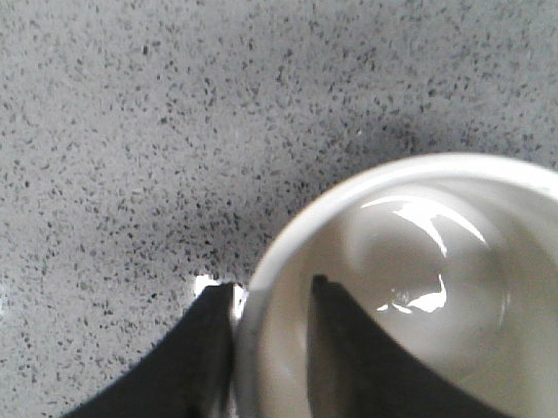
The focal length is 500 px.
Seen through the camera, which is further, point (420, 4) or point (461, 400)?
point (420, 4)

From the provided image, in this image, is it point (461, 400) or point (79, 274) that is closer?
point (461, 400)

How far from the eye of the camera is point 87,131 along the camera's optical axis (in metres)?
0.204

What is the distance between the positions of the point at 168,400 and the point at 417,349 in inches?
5.20

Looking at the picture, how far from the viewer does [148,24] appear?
0.656 feet

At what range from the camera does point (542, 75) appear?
0.604 feet

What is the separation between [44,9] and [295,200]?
0.129 meters

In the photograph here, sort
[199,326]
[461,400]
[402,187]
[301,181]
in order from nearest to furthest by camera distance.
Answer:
[461,400] < [199,326] < [402,187] < [301,181]

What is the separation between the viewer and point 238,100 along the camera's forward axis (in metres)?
0.197

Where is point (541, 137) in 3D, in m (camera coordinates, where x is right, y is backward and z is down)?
(0.095, -0.185, -0.026)

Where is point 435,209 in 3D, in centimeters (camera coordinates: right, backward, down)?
(5.4, -17.6, 0.0)

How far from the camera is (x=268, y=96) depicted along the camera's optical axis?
0.641 ft

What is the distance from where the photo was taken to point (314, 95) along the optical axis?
0.635ft

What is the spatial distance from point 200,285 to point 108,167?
0.061 meters

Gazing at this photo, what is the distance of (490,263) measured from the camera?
17.2cm

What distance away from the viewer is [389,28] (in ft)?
0.621

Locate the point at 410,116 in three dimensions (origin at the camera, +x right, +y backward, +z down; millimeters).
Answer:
(50, -190, -35)

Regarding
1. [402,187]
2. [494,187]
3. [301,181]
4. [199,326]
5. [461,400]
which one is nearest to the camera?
[461,400]

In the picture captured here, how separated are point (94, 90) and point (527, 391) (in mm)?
187

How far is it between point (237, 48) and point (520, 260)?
126 mm

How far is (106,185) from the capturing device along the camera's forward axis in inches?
8.04

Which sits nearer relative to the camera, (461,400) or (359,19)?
(461,400)

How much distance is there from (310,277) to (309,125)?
58 mm
